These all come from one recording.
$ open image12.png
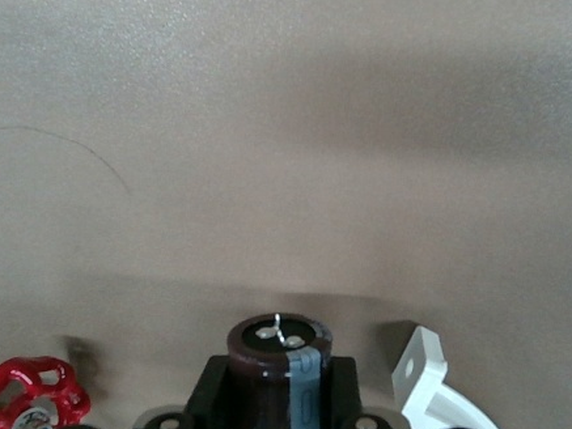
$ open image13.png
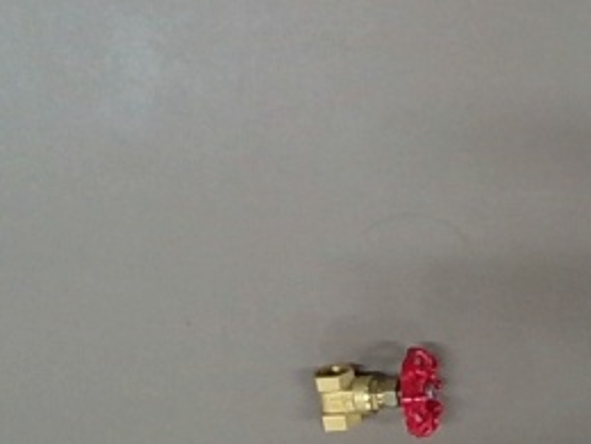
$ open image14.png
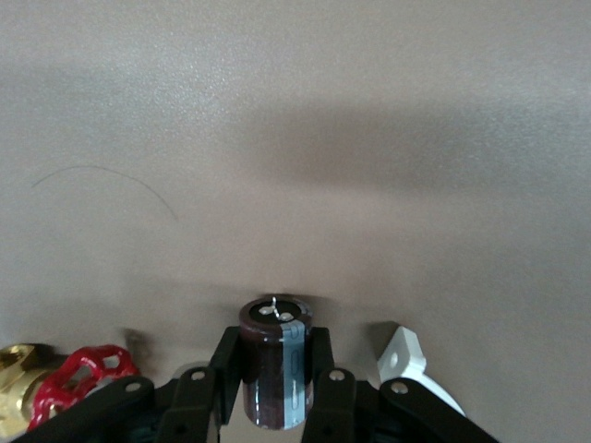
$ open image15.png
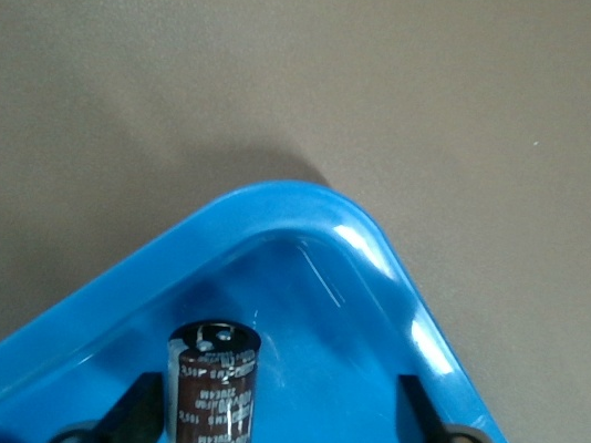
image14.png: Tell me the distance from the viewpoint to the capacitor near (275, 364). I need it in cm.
13.7 cm
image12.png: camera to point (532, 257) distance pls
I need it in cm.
16.7 cm
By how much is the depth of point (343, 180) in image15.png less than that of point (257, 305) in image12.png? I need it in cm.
3.1 cm
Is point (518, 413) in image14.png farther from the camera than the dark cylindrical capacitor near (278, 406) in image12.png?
yep
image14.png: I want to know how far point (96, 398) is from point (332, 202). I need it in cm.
10.5 cm
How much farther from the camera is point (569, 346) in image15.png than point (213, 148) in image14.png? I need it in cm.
3.3 cm
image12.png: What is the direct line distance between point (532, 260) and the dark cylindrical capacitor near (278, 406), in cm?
9.7 cm
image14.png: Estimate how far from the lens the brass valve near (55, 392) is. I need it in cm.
13.8 cm
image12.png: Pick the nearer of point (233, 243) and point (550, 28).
point (550, 28)
